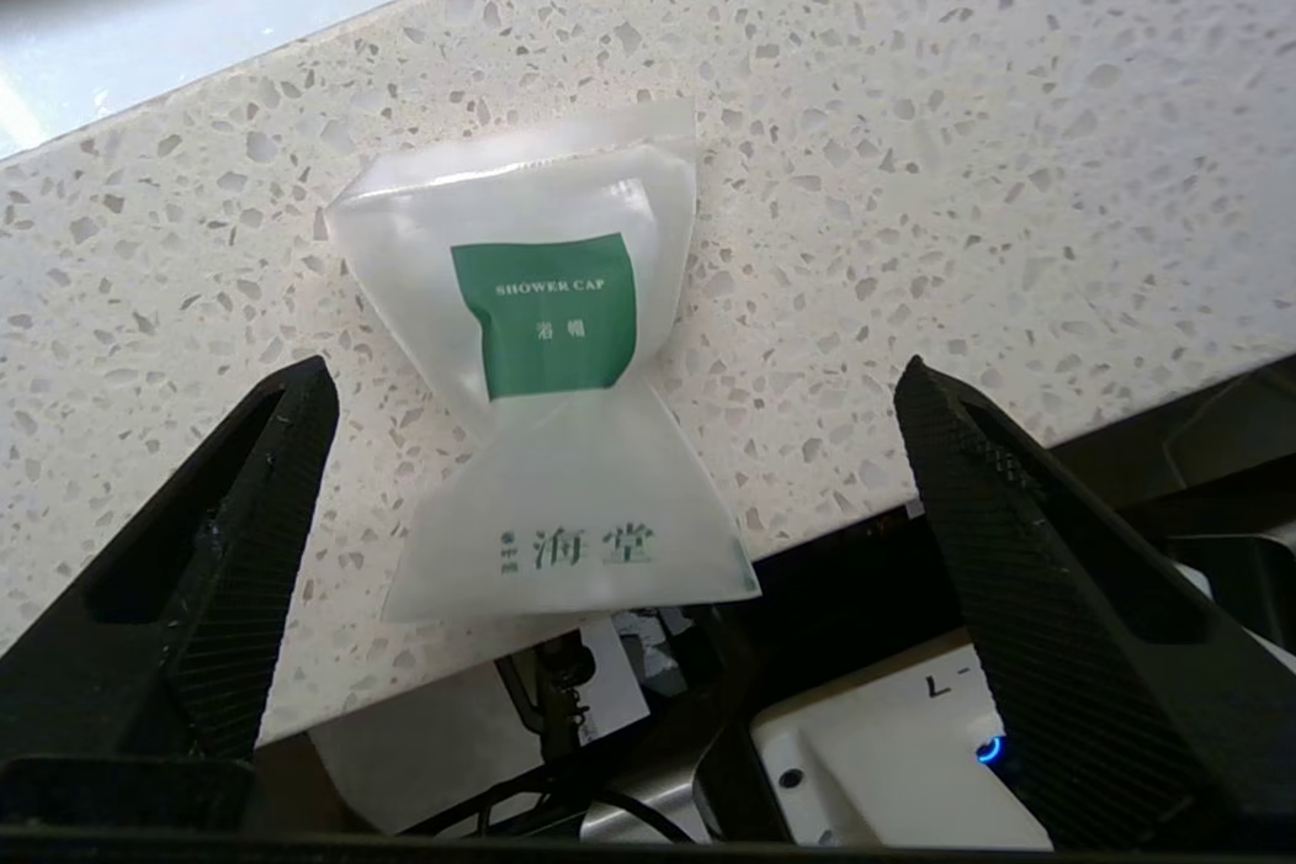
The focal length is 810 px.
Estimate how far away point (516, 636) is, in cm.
17.2
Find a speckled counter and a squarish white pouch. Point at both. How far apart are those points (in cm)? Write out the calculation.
Speckled counter: at (11, 409), depth ≈ 15.7 cm
Squarish white pouch: at (552, 383), depth ≈ 12.2 cm
Gap in the image plane ≈ 10.6 cm
Depth gap = 15.7 − 12.2 = 3.5 cm
Distance = √(gap in the image plane² + depth gap²) = √(10.6² + 3.5²) = 11.2 cm
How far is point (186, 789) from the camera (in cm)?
6.2
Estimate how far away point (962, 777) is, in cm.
27.3
